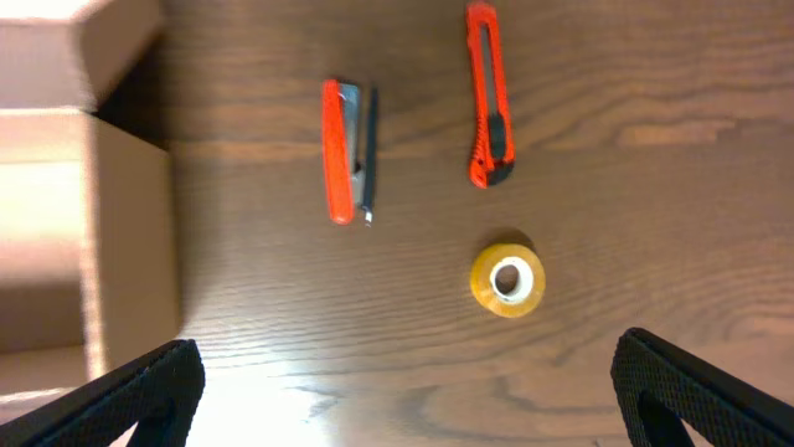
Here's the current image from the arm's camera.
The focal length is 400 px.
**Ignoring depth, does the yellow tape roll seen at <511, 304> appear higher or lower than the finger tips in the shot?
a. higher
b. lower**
a

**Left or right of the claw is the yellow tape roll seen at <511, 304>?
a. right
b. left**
a

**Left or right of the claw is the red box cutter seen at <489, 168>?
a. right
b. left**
a

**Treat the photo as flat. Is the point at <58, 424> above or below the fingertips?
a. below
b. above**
a

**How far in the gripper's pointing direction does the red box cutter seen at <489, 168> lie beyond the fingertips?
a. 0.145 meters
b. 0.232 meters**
b

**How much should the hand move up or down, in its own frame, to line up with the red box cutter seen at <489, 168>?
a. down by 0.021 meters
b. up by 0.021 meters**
a

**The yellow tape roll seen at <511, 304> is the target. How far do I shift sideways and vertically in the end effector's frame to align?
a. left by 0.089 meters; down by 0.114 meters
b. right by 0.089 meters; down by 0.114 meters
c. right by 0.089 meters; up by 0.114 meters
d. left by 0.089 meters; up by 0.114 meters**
b

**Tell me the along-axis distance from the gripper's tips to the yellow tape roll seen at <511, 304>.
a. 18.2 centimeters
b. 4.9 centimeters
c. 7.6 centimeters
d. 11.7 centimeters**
a

